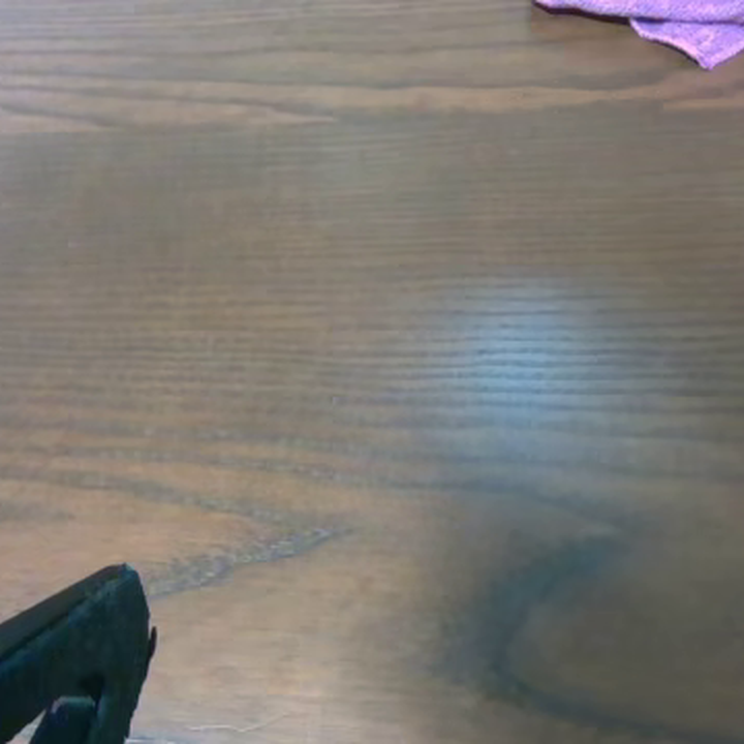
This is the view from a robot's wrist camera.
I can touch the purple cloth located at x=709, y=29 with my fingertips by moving 11 cm right, 9 cm up and 25 cm forward.
